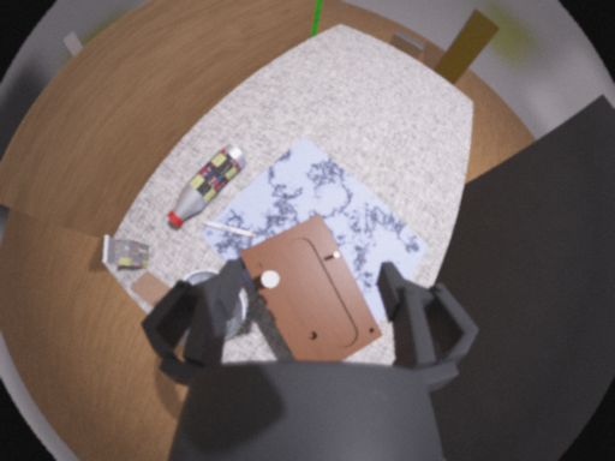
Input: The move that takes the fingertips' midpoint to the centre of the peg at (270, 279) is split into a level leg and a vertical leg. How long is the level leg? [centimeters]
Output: 2.9 centimetres
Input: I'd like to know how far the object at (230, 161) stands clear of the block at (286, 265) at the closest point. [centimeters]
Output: 11.1 centimetres
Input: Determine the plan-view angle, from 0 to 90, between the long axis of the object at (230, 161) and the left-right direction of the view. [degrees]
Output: 51 degrees
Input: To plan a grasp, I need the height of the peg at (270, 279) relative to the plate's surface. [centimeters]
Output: 3.4 centimetres
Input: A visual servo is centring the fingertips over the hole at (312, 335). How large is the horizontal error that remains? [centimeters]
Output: 8.2 centimetres
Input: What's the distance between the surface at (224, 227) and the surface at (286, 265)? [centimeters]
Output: 14.1 centimetres
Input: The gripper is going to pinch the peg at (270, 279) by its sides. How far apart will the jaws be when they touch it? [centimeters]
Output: 1.7 centimetres
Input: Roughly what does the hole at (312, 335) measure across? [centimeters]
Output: 1.2 centimetres
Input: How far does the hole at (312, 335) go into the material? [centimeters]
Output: 1.0 centimetres
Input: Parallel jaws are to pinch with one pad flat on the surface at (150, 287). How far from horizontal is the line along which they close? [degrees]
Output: 48 degrees
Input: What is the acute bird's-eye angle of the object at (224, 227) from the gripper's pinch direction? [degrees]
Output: 12 degrees
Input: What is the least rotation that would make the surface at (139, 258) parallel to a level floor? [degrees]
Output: 90 degrees
